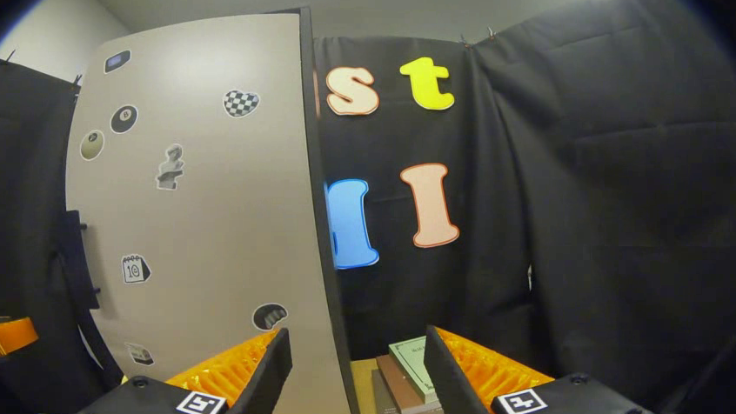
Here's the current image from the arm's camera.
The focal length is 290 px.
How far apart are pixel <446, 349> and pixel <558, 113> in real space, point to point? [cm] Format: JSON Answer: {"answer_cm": 96.3}
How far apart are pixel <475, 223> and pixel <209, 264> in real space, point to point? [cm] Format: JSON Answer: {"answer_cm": 85.0}
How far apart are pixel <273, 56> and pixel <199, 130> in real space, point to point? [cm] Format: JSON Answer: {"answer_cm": 16.2}
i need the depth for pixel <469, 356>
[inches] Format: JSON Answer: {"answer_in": 4.1}
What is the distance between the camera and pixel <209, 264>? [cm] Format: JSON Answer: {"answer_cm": 31.4}
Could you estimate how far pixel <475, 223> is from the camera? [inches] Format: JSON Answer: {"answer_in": 36.6}
